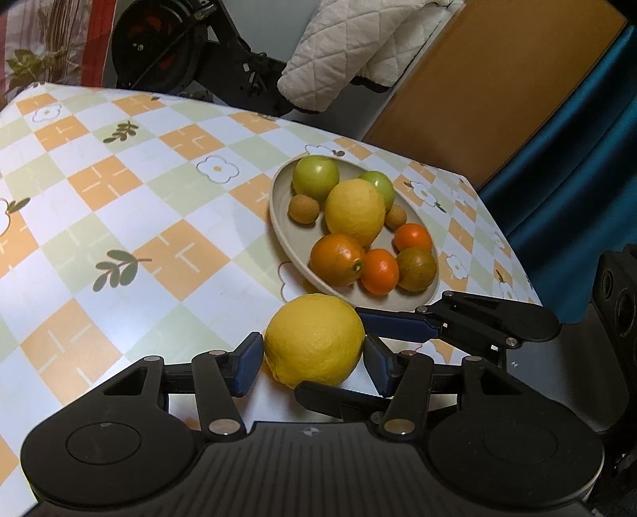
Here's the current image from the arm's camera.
> Estimate the real-world distance between the small brown fruit at 303,208 and the white quilted coat at 372,40. Answer in centimetres.
60.3 centimetres
> How wide should I open the fingers to get around the small brown fruit at 303,208? Answer in centimetres.
2.9 centimetres
> I want to know how far the lemon at 354,205 is from the camera. Answer in centimetres.
24.7 centimetres
